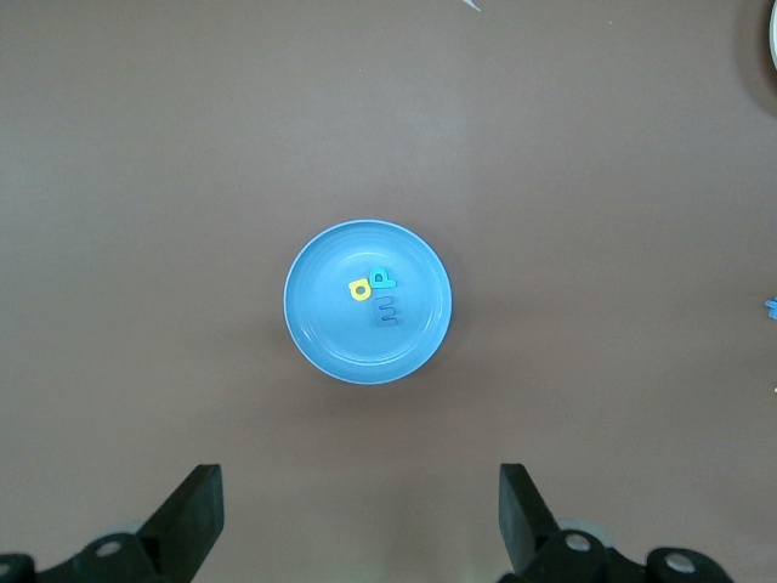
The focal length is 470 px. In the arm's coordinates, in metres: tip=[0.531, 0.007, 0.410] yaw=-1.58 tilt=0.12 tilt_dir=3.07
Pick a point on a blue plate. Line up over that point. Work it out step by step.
Blue plate: at (368, 303)
Where the gripper would land: (386, 277)
Gap right in the image: about -0.022 m
Gap up in the image: about -0.031 m
Image right, in the arm's axes = (cos(yaw), sin(yaw)) = (cos(-1.58), sin(-1.58)) = (-0.009, -1.000)
Image up, in the arm's axes = (-sin(yaw), cos(yaw)) = (1.000, -0.009)
Move = gap right * image right + gap up * image up = -0.022 * (-0.009, -1.000) + (-0.031) * (1.000, -0.009) = (-0.031, 0.022) m
New position = tip + move = (0.531, 0.007) + (-0.031, 0.022) = (0.500, 0.029) m
Distance to move = sqrt((-0.031)^2 + 0.022^2) = 0.038 m
Already lined up (within 0.02 m)? 0.038 >= 0.02, so no
